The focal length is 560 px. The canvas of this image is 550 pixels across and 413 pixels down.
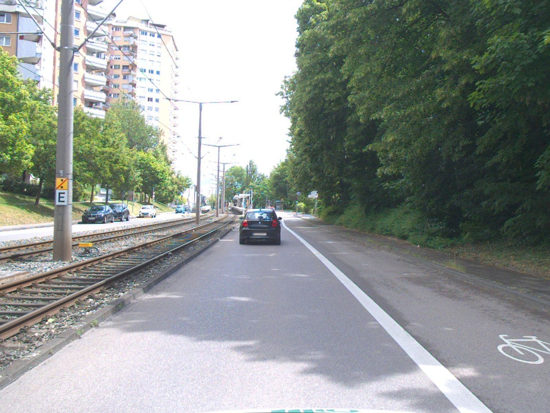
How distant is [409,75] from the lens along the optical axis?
18258 millimetres

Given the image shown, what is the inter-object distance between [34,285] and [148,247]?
1019 centimetres

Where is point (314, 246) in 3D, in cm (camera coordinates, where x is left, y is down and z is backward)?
(-157, 151, -2201)

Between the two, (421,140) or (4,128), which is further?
(4,128)

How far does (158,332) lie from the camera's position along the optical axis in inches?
267

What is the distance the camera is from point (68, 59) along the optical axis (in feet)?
50.2

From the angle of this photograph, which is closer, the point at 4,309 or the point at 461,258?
the point at 4,309

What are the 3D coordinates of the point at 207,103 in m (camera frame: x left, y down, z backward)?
(5.87, -8.50, -48.17)

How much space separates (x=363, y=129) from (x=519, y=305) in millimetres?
25664

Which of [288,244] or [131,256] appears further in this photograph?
[288,244]

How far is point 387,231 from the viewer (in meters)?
27.6

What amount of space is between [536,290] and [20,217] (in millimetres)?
37721

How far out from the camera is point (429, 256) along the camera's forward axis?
16.5 meters

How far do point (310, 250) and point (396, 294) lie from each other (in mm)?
9887

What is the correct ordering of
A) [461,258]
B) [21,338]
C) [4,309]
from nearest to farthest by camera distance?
1. [21,338]
2. [4,309]
3. [461,258]

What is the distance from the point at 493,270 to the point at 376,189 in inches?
668

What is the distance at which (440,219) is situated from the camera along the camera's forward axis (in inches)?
811

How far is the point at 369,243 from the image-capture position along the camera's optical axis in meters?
23.7

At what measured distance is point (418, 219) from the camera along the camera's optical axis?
21923mm

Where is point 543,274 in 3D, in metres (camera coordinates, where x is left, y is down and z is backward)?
(-5.92, 1.43, -12.11)

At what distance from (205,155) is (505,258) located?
36.1m

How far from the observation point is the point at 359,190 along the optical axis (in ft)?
116

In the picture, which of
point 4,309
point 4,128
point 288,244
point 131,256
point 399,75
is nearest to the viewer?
point 4,309
